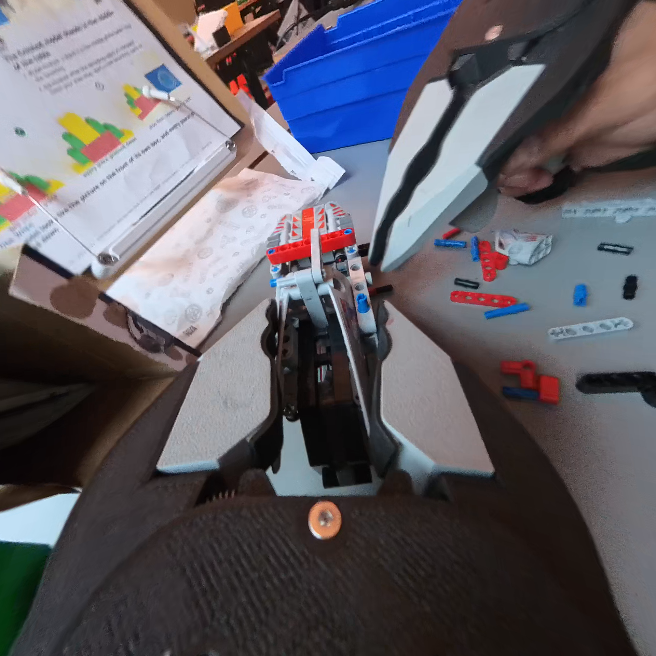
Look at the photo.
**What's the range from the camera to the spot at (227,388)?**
8.2cm

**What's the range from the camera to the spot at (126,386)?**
25.3cm

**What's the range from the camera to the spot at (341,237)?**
15.7cm

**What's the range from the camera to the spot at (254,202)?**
33.6cm

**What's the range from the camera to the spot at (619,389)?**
13.5cm

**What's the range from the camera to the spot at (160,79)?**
30.1cm

